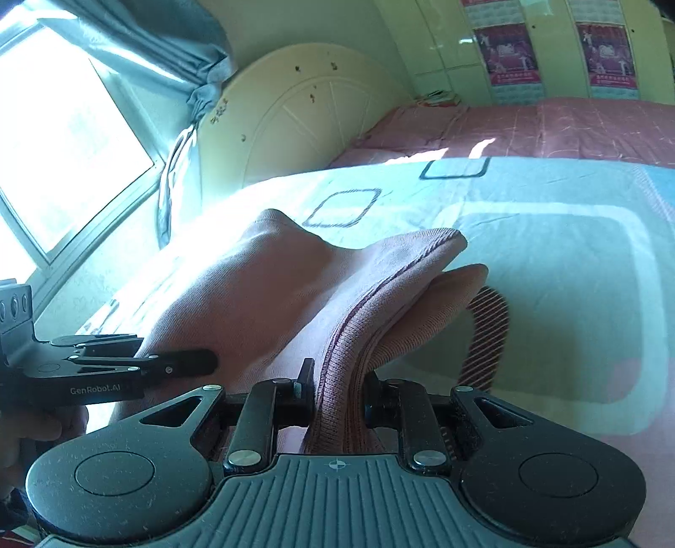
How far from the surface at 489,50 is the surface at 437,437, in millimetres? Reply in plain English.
Measured point to point, the surface at 437,437 and the surface at 489,50 are 2469 mm apart.
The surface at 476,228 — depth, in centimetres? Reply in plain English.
Measured from the camera, the surface at 476,228 is 32.3 cm away.
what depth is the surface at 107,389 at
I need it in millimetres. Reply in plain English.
In camera coordinates, the surface at 107,389 has a depth of 161 mm.
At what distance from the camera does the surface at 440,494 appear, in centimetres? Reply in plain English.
The surface at 440,494 has a depth from the camera of 4.6 cm.
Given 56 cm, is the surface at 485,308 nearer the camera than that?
Yes.
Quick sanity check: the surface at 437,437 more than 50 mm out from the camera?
Yes.
